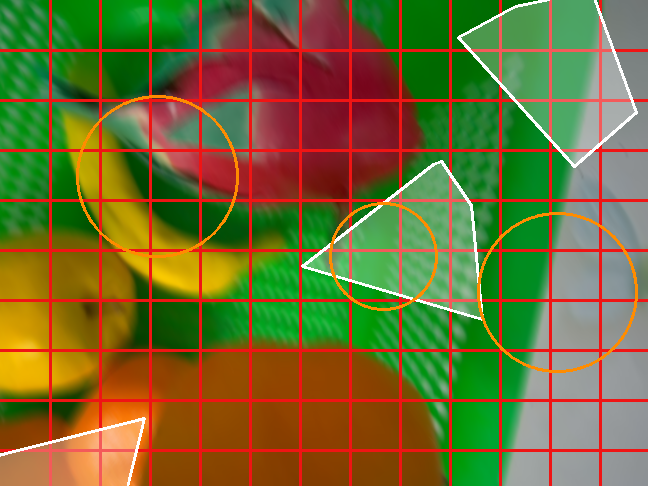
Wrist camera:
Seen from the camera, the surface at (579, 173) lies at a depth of 24 centimeters.
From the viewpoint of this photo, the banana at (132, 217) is 17 centimeters away.
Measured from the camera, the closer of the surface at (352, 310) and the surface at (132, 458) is the surface at (132, 458).
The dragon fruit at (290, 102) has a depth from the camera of 13 centimeters.
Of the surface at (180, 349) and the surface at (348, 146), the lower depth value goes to the surface at (348, 146).
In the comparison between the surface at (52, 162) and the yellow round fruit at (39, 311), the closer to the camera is the yellow round fruit at (39, 311).
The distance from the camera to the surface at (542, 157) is 13 centimeters.
